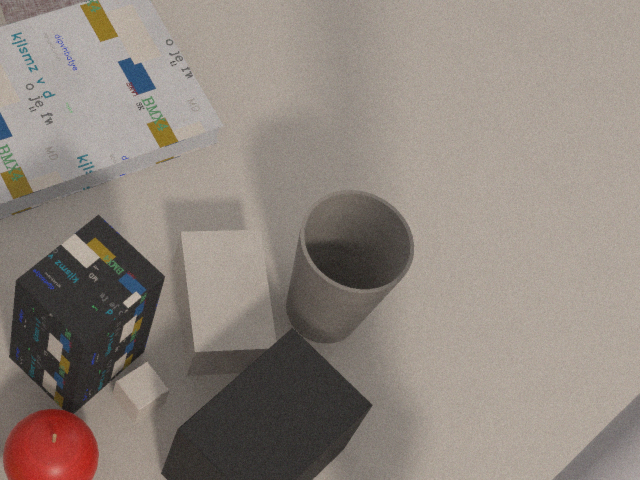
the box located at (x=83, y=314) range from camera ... 0.96 m
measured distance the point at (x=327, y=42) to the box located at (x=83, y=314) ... 0.42 m
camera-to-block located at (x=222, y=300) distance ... 1.08 m
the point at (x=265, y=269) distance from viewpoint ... 1.10 m
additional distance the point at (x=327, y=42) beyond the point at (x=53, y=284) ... 0.31 m
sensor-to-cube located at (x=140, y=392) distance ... 1.05 m
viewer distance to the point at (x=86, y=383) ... 1.02 m
